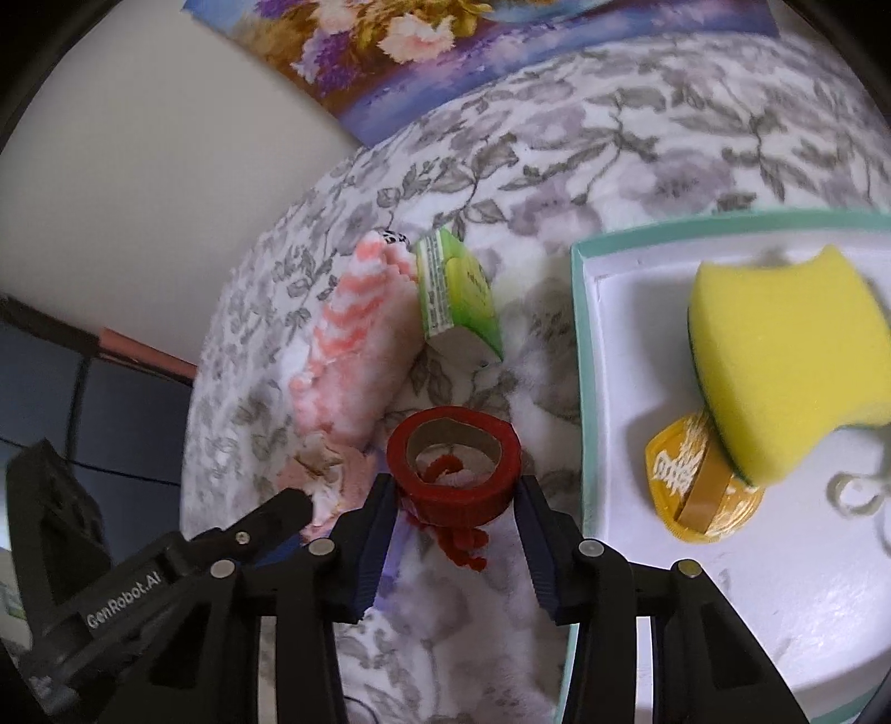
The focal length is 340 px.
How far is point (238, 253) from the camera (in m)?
0.610
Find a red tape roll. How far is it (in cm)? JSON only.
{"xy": [444, 506], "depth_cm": 10.9}
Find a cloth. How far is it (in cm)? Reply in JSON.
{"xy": [583, 144], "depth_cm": 17.7}
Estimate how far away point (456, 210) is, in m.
0.227
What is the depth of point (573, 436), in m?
0.147
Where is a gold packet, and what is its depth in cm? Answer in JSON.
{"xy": [700, 501], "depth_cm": 9.2}
